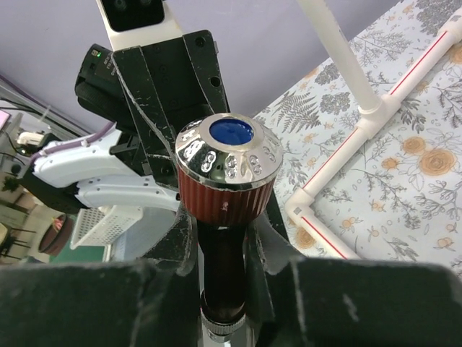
Query: Along the viewing direction, how far away is the white pipe @ (333, 39)?
A. 32.7 cm
B. 61.3 cm
Result: A.
Query: Does the chrome cap @ (227, 151) stretch wider than 5.8 cm?
A. Yes
B. No
Result: B.
Query: How far back from the lens is the chrome cap @ (227, 151)?
A. 9.4 cm
B. 14.8 cm
Result: A.
Query: Judging from the image, how far is the chrome cap @ (227, 151) from the white pipe @ (333, 39)?
A. 98.0 cm
B. 30.3 cm
C. 54.5 cm
D. 16.8 cm
Result: B.
